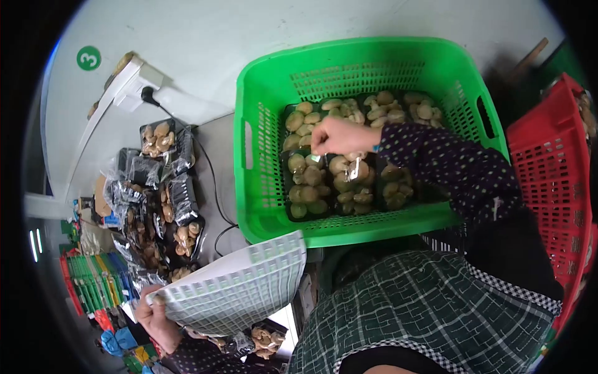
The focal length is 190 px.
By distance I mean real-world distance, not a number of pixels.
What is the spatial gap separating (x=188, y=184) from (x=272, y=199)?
383mm

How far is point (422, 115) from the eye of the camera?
43.6 centimetres

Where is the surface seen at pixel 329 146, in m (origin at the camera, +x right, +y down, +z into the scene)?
(0.052, -0.069, 0.319)

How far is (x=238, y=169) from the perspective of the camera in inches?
14.41

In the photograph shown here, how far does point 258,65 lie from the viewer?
1.228 feet

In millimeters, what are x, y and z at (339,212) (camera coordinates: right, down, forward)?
(114, 72, 536)

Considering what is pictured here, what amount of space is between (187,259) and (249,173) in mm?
557

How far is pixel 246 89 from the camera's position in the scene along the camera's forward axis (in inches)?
15.19

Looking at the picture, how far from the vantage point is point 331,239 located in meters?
0.318

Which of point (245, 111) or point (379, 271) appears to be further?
point (245, 111)

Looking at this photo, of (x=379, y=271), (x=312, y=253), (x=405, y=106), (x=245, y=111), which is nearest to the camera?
(x=379, y=271)

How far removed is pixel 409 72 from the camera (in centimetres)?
40.7

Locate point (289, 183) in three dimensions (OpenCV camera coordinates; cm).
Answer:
(-2.5, -0.8, 50.6)

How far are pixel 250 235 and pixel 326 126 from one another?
0.244 metres

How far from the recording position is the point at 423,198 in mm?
483

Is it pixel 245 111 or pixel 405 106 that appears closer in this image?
pixel 245 111

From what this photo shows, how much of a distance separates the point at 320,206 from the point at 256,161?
20.9cm

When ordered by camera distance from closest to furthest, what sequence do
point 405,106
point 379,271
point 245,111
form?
1. point 379,271
2. point 245,111
3. point 405,106

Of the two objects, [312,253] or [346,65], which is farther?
[312,253]

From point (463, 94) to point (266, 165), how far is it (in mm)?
563

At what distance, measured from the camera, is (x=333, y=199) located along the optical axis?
1.744 ft

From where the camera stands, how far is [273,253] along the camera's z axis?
270 millimetres

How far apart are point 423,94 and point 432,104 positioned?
0.138 ft
